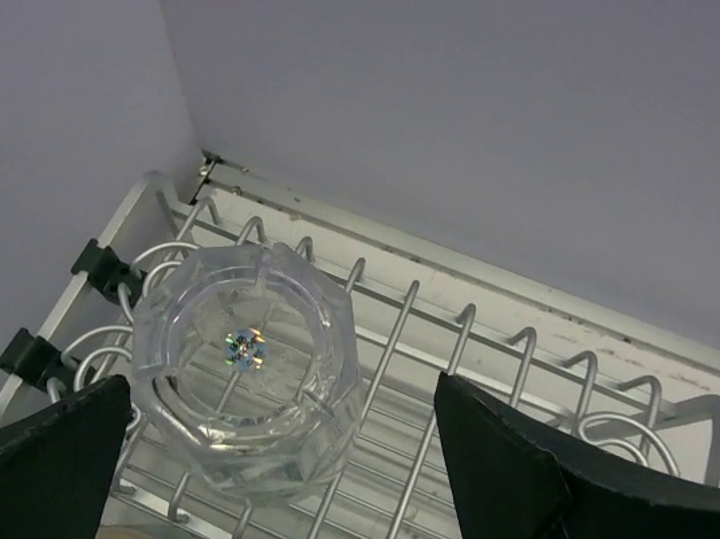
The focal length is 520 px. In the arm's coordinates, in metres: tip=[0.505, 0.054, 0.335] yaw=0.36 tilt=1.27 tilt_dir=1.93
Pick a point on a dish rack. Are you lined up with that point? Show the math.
Dish rack: pixel (626, 385)
Going straight down, the gripper lands at: (277, 412)
Offset right in the image ≈ 0.169 m
Offset up in the image ≈ 0.040 m
Image right, in the arm's axes = (cos(yaw), sin(yaw)) = (cos(0.36), sin(0.36)) = (0.936, 0.352)
Image up, in the arm's axes = (-sin(yaw), cos(yaw)) = (-0.352, 0.936)
Move = offset right · image right + offset up · image up = 0.169 · (0.936, 0.352) + 0.040 · (-0.352, 0.936) = (0.144, 0.097) m
Goal = tip + move = (0.505, 0.054) + (0.144, 0.097) = (0.649, 0.151) m
Length of the move = √(0.144² + 0.097²) = 0.174 m
Lined up (within 0.02 m)? 0.174 ≥ 0.02, so no
